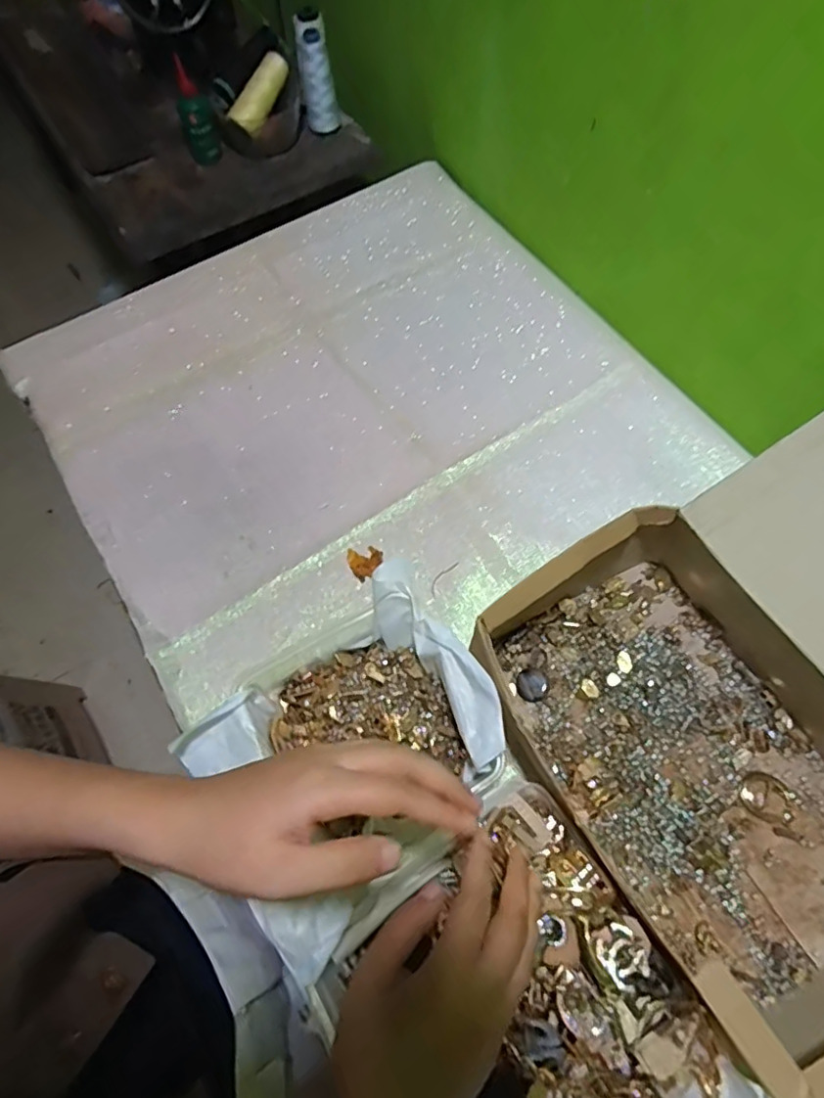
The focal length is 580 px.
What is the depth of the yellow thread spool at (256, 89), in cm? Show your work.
Edge pixels: (285, 59), (239, 127)
Physical size ≈ 11.3 cm
Size in the image = √((285 - 239)² + (127 - 59)²) = 82 px
Depth = focal length × physical size / size in the image = 580 × 11.3 / 82 = 79.9 cm
